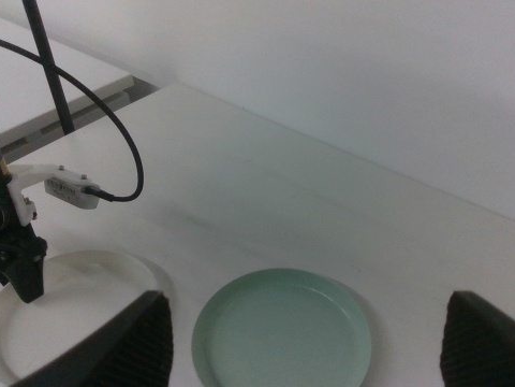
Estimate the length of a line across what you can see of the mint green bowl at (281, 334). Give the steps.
Real size ≈ 18.5 cm
Edge pixels: (194, 327), (367, 327)
Size in the image = 367 - 194 = 173 px
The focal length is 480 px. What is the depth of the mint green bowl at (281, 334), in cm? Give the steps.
Depth = focal length · real size / size in the image = 480 · 18.5 / 173 = 51.3 cm
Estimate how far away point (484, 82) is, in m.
0.61
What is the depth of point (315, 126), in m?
0.83
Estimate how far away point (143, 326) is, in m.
0.10
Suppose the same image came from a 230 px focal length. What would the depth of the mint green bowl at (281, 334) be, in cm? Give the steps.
Depth = focal length · real size / size in the image = 230 · 18.5 / 173 = 24.6 cm
